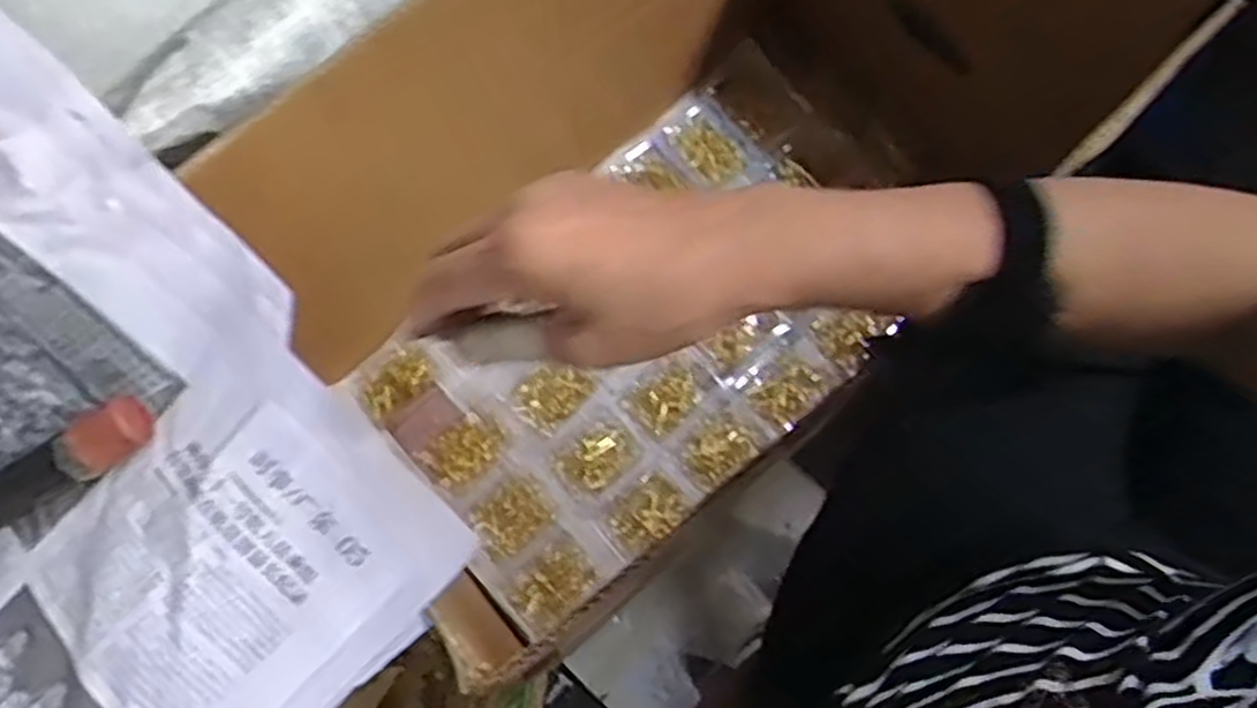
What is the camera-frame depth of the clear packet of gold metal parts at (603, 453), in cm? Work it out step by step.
Edge pixels: (563, 484), (627, 425)
True span parallel to the image plane ≈ 7.6 cm
Span in the image = sqrt((627 - 563)^2 + (484 - 425)^2) = 87 px
Focal length ≈ 910 px
Depth = focal length * true span / span in the image = 910 * 7.6 / 87 = 79.5 cm
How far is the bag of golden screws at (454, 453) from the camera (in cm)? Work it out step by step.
Edge pixels: (429, 479), (499, 425)
True span parallel to the image plane ≈ 7.7 cm
Span in the image = sqrt((499 - 429)^2 + (479 - 425)^2) = 88 px
Depth = focal length * true span / span in the image = 910 * 7.7 / 88 = 79.6 cm
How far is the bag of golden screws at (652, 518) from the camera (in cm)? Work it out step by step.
Edge pixels: (612, 543), (678, 484)
True span parallel to the image plane ≈ 7.6 cm
Span in the image = sqrt((678 - 612)^2 + (543 - 484)^2) = 89 px
Depth = focal length * true span / span in the image = 910 * 7.6 / 89 = 77.7 cm
